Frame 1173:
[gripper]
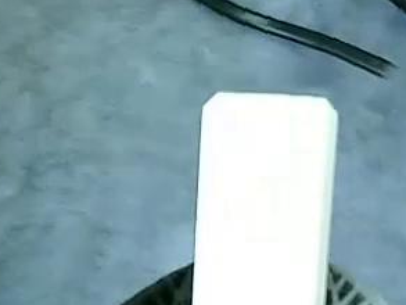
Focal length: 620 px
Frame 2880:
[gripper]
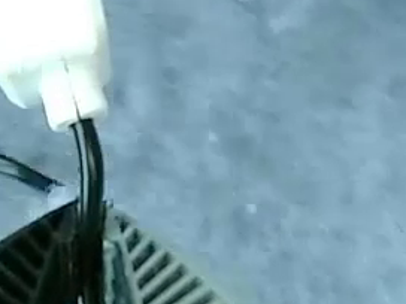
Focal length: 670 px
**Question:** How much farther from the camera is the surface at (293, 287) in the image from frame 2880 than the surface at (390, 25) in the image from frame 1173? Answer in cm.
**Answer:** 3.5 centimetres

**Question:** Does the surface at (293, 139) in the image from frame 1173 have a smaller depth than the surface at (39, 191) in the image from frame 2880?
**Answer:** yep

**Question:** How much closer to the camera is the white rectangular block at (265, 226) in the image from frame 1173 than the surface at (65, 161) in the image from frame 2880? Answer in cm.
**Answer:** 12.0 centimetres

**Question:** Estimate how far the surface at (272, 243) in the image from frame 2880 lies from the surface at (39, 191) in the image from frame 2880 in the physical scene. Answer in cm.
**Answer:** 8.4 centimetres

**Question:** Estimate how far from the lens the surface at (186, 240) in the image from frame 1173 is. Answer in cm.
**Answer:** 24.9 centimetres

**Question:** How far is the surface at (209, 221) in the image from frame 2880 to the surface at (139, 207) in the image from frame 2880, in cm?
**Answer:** 2.5 centimetres

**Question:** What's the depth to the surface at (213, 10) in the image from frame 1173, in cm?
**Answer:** 22.8 centimetres

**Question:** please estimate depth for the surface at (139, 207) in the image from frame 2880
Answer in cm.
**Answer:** 23.7 centimetres

